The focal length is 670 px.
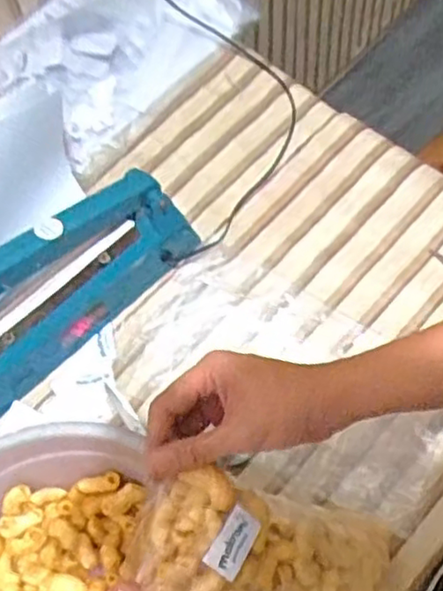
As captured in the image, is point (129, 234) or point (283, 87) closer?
point (129, 234)

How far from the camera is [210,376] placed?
464 mm

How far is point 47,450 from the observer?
59.6cm

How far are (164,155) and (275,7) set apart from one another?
2.583 ft

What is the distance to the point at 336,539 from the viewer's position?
52.7 cm

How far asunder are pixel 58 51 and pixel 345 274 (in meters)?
0.450

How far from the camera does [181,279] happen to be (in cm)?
74.4

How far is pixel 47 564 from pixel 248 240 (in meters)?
0.398

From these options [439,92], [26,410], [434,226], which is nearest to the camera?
[26,410]

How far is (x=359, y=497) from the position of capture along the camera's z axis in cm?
61.5

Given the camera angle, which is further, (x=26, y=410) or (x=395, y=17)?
(x=395, y=17)

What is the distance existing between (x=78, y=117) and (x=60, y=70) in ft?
0.241

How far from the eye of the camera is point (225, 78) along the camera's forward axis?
0.866 meters

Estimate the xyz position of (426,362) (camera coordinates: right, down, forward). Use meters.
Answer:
(0.138, 0.045, 0.439)

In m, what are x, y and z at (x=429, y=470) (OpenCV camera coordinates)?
(0.210, 0.177, 0.650)

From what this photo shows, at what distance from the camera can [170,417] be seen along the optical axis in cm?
46.1

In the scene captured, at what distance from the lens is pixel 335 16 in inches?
63.39

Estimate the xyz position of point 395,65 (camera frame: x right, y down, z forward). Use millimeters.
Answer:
(462, -607, 1805)

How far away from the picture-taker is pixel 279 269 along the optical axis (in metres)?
0.768

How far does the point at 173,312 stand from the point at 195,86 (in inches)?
12.01

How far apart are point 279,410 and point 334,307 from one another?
10.99 inches

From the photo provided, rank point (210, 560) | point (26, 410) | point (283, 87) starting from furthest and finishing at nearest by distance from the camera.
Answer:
1. point (283, 87)
2. point (26, 410)
3. point (210, 560)

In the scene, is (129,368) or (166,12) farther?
(166,12)
